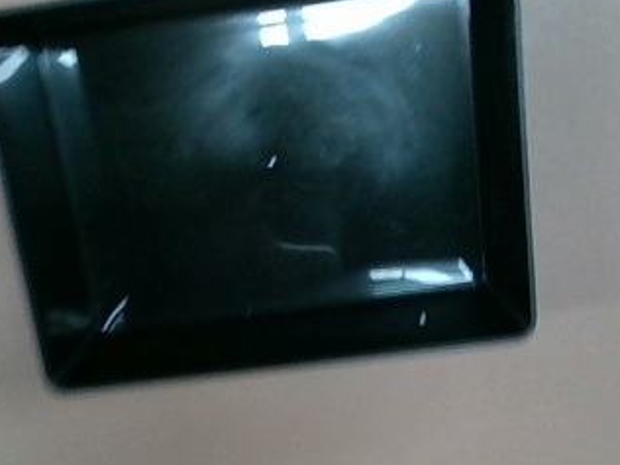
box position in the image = (505, 155)
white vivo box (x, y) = not in view
